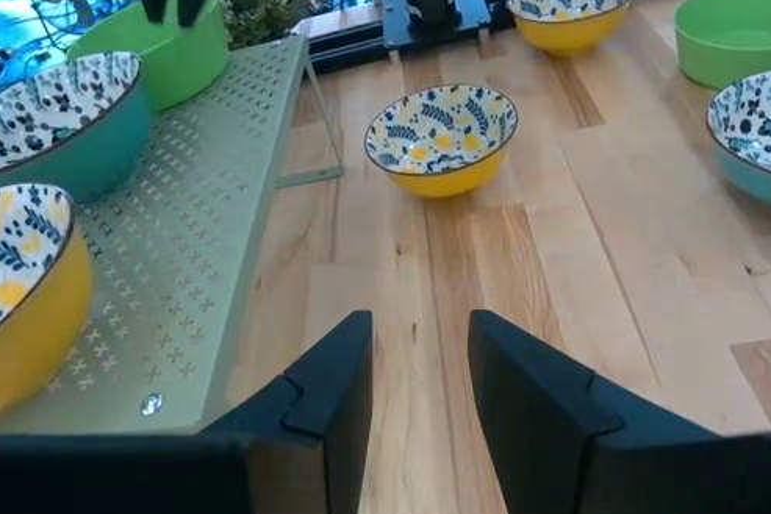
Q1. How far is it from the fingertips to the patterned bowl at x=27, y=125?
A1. approximately 0.331 m

